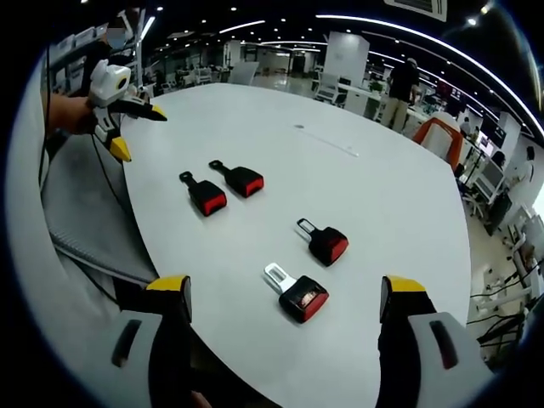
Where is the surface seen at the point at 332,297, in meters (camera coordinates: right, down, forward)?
(0.082, 0.136, 0.227)

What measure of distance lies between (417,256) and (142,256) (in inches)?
21.02

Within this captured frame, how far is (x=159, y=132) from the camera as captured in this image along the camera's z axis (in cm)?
60.9

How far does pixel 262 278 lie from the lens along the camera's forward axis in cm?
24.4

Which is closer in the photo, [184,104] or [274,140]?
[274,140]

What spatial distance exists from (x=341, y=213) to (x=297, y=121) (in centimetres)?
57.1

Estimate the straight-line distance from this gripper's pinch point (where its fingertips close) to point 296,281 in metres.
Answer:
0.109

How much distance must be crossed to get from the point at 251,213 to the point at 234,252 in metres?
0.088

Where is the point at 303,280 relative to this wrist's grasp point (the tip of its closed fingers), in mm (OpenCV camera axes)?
(32, 37, 94)

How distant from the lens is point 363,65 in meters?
3.603

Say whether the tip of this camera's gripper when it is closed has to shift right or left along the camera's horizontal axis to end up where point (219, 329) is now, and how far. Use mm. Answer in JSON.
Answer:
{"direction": "left", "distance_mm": 76}

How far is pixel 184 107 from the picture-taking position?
888 millimetres

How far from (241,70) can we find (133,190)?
187.2cm

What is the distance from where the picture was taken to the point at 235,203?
1.148 feet

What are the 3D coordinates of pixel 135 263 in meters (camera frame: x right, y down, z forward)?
(-0.227, 0.095, 0.214)

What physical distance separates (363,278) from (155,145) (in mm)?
713

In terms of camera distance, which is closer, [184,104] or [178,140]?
[178,140]

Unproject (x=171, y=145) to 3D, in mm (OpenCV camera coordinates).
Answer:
(-356, -197, 514)

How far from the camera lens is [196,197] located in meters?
0.309

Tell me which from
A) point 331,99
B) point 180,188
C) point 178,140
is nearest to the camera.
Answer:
point 180,188

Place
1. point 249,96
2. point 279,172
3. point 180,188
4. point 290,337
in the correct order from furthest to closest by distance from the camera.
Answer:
point 249,96, point 279,172, point 180,188, point 290,337

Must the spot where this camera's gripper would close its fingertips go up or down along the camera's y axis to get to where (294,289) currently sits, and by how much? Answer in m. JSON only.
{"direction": "down", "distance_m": 0.046}

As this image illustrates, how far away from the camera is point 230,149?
0.514 metres

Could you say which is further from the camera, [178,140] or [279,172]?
[178,140]

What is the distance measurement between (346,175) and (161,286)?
490 millimetres

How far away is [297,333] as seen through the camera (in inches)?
7.37

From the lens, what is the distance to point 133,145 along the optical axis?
51.6 centimetres
